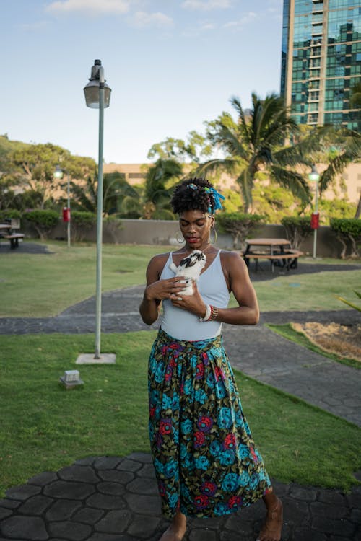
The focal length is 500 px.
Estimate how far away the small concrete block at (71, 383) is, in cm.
493.0
